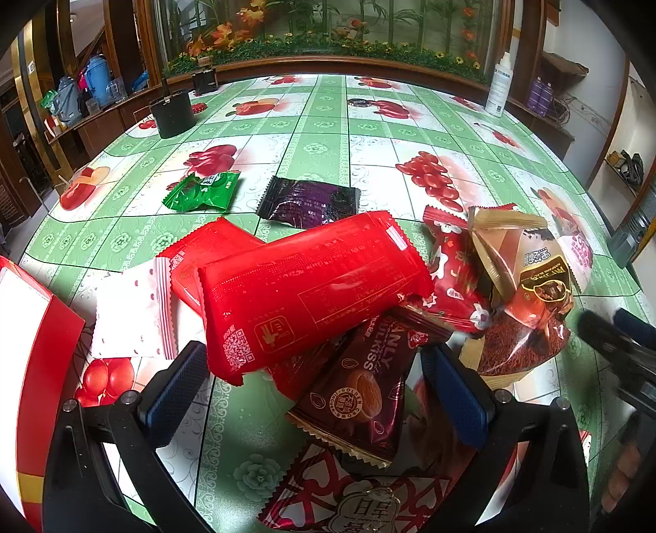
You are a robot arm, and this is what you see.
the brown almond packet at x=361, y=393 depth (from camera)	3.4 in
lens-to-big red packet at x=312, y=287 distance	3.9 in
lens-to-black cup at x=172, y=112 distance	9.8 in
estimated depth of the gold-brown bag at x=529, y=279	3.5 in
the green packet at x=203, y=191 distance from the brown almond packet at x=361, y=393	6.3 in
